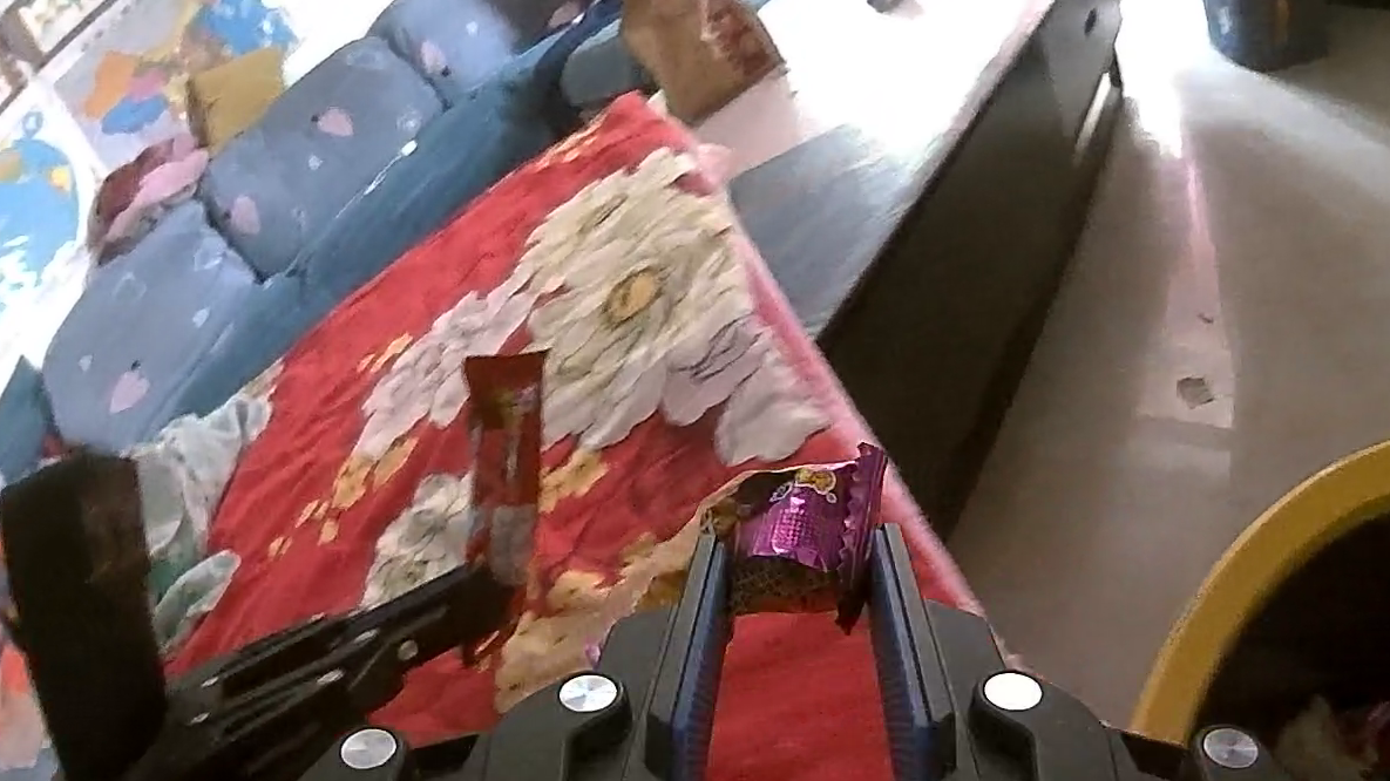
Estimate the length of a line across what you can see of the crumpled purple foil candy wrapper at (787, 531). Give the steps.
Physical span ≈ 2.6 cm
Endpoints: (713, 525), (870, 538)
Apparent span = √((870 - 713)² + (538 - 525)²) = 158 px
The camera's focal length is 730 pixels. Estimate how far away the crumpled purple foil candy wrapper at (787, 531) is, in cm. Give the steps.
Distance = focal length × physical span / apparent span = 730 × 2.6 / 158 = 12.0 cm
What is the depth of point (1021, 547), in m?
0.825
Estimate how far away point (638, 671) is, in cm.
8.7
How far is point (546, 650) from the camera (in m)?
0.240
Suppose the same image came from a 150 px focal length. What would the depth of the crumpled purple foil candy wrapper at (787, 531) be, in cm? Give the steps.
Distance = focal length × physical span / apparent span = 150 × 2.6 / 158 = 2.5 cm
